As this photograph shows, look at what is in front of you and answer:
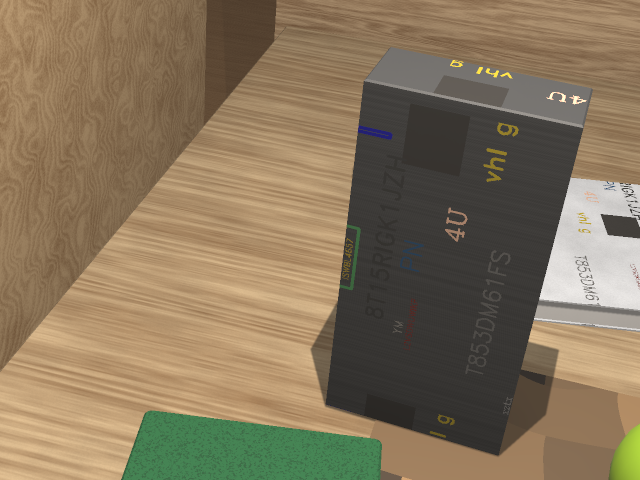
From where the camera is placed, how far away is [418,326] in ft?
1.410

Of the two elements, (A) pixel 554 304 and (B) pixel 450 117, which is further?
(A) pixel 554 304

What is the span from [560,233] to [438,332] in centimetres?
20.3

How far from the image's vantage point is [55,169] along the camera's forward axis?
686mm

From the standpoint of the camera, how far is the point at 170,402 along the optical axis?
466mm

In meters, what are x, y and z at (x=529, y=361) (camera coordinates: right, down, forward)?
(0.112, 0.065, 0.516)

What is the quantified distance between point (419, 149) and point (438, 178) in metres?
0.014

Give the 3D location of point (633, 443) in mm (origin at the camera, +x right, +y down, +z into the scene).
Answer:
(130, 85, 401)

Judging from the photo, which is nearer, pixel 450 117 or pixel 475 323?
pixel 450 117

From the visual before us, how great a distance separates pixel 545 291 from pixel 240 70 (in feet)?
6.674

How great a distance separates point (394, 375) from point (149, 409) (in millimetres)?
118

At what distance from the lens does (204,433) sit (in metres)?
0.413

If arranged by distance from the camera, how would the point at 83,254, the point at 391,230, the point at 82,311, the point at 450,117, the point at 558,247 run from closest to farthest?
the point at 450,117, the point at 391,230, the point at 82,311, the point at 558,247, the point at 83,254

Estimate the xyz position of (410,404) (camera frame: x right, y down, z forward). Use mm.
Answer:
(43, 77, 454)

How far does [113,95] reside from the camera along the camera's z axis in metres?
0.759

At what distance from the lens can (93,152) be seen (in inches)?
29.29

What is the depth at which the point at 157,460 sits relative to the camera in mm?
398

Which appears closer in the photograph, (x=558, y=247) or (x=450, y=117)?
(x=450, y=117)

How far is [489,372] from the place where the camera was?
0.430m

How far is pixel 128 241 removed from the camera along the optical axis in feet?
1.900

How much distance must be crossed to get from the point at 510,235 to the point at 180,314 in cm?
20.7

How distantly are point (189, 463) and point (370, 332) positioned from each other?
10.1 cm

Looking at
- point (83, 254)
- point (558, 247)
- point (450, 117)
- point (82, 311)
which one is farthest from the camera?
point (83, 254)
